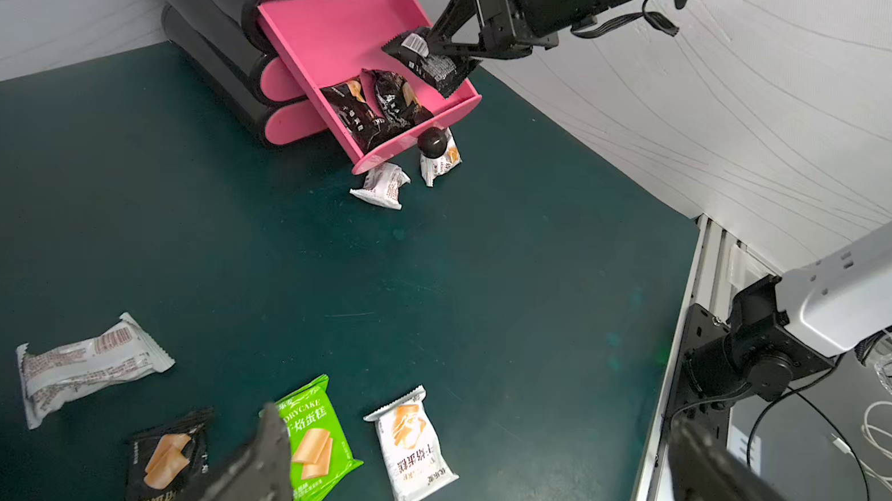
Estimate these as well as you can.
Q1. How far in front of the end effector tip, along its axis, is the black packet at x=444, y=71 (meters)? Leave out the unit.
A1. 0.307

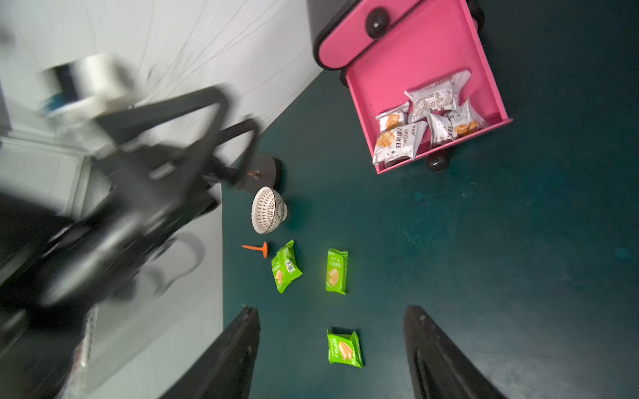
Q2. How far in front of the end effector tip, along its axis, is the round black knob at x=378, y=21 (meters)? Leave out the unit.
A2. 0.272

